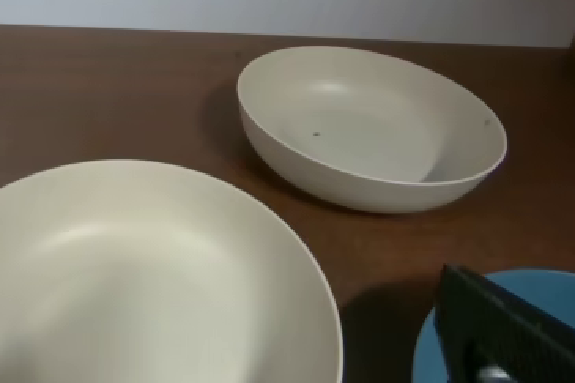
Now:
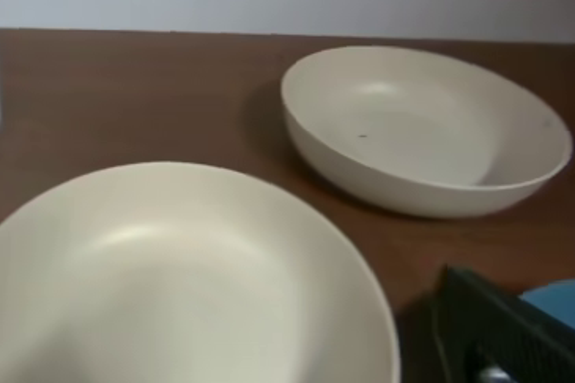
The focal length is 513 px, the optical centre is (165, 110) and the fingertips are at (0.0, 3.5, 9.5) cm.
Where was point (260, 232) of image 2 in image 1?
[213, 230]
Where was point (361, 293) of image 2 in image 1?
[311, 290]
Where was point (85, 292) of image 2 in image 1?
[37, 294]
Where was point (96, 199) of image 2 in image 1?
[48, 198]
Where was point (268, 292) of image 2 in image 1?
[220, 290]
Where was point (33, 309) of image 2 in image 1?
out of view
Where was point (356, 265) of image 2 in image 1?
[307, 261]
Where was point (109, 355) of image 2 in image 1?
[63, 358]
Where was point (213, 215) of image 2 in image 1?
[166, 213]
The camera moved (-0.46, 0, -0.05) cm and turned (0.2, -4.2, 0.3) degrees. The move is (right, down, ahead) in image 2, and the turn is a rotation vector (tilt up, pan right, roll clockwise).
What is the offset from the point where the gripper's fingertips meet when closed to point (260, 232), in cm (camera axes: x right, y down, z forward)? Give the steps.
In image 1: (213, 230)
Lens distortion: small
Without the rotation = (213, 230) rotated by (-0.2, 4.2, -0.3) degrees = (252, 233)
Parallax in x = 252 - 260 = -8 px, too small to triangulate
Depth by eye ~ 30.7 cm
Right of the camera = (x - centre x) * depth / focal length = (260 - 165) * 30.7 / 513 = 5.7 cm
Down from the camera = (y - centre y) * depth / focal length = (232 - 110) * 30.7 / 513 = 7.3 cm
Offset = (right, down, depth) - fingertips = (5.7, 7.3, 30.7) - (0.0, 3.5, 9.5) = (5.7, 3.8, 21.2) cm
Between the fingers? no
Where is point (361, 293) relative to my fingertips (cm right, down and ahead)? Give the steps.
In image 1: (311, 290)
Lens distortion: small
Without the rotation = (311, 290) rotated by (-0.2, 4.2, -0.3) degrees = (354, 296)
Parallax in x = 354 - 361 = -7 px, too small to triangulate
Depth by eye ~ 24.9 cm
Right of the camera = (x - centre x) * depth / focal length = (361 - 165) * 24.9 / 513 = 9.5 cm
Down from the camera = (y - centre y) * depth / focal length = (293 - 110) * 24.9 / 513 = 8.9 cm
Offset = (right, down, depth) - fingertips = (9.5, 8.9, 24.9) - (0.0, 3.5, 9.5) = (9.5, 5.4, 15.4) cm
Between the fingers? no
